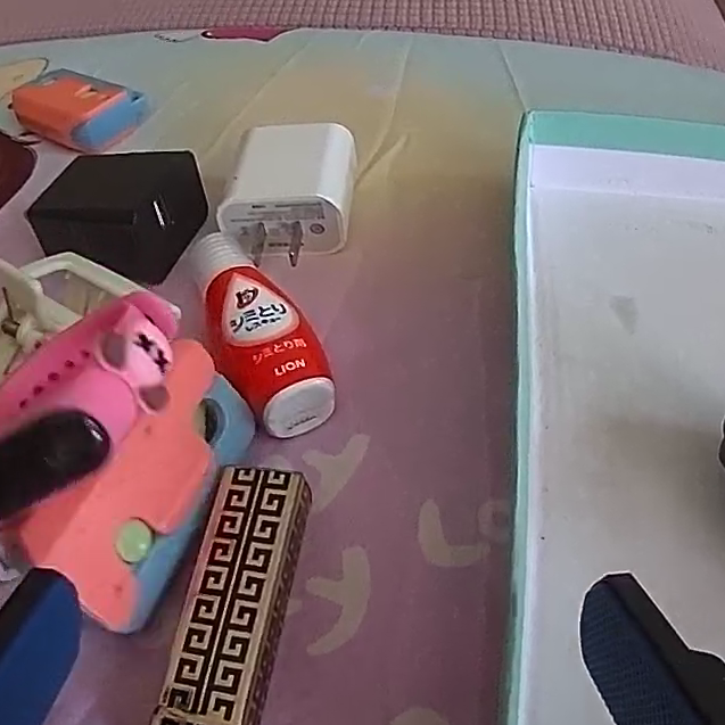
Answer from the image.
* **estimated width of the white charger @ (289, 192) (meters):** 0.04
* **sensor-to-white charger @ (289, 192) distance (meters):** 0.22
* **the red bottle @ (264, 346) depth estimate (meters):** 0.19
